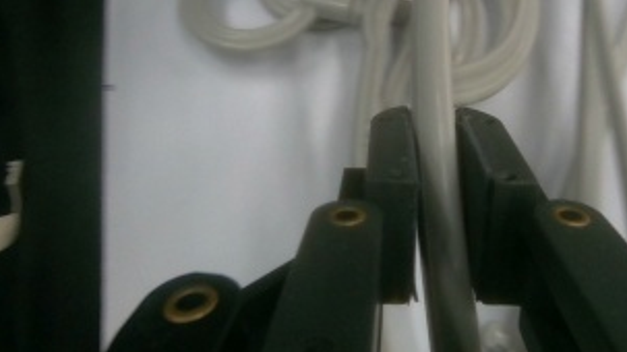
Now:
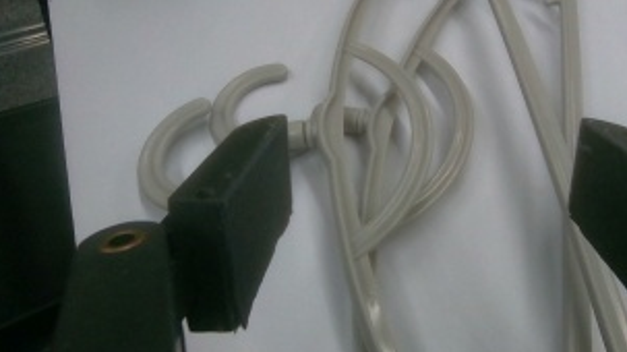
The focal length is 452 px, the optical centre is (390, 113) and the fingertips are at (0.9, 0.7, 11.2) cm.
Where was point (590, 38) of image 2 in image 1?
out of view
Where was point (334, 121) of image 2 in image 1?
[383, 6]
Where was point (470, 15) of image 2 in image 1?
out of view
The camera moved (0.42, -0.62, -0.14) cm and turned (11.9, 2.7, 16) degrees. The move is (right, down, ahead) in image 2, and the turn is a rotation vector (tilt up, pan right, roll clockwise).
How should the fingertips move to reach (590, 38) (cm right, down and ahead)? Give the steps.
In image 1: out of view, so can't triangulate
Estimated depth ≈ 28.8 cm
Right of the camera ≈ 12.9 cm
Down from the camera ≈ -4.8 cm
From the fingertips = (right, down, depth) − fingertips = (12.9, -4.8, 28.8) − (0.9, 0.7, 11.2) = (12.0, -5.5, 17.6) cm
Between the fingers? no
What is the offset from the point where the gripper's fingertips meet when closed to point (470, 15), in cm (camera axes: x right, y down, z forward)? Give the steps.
In image 1: out of view, so can't triangulate
Estimated depth ≈ 29.7 cm
Right of the camera = (x − centre x) × depth ÷ focal length = (470 − 390) × 29.7 ÷ 452 = 5.3 cm
Down from the camera = (y − centre y) × depth ÷ focal length = (15 − 113) × 29.7 ÷ 452 = -6.4 cm
From the fingertips = (right, down, depth) − fingertips = (5.3, -6.4, 29.7) − (0.9, 0.7, 11.2) = (4.4, -7.1, 18.5) cm
Between the fingers? no
